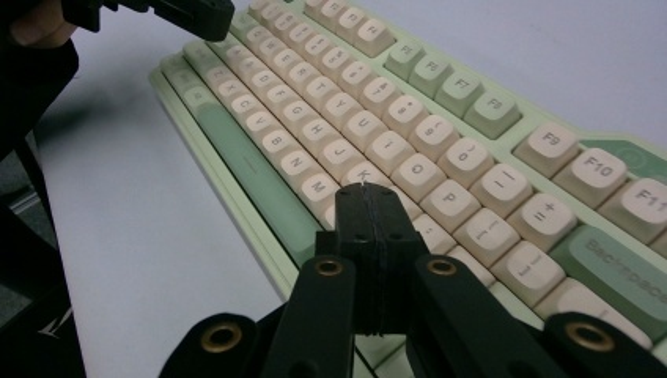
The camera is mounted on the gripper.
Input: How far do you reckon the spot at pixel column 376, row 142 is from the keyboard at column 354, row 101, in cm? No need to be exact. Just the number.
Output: 3
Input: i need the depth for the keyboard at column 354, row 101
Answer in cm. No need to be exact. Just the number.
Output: 18
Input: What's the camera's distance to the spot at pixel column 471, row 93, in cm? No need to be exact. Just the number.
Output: 16
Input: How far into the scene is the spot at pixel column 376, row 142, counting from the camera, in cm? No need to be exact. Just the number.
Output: 16
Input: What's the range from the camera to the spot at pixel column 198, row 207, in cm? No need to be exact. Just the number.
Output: 20
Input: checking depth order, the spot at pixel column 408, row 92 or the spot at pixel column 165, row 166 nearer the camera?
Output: spot at pixel column 408, row 92
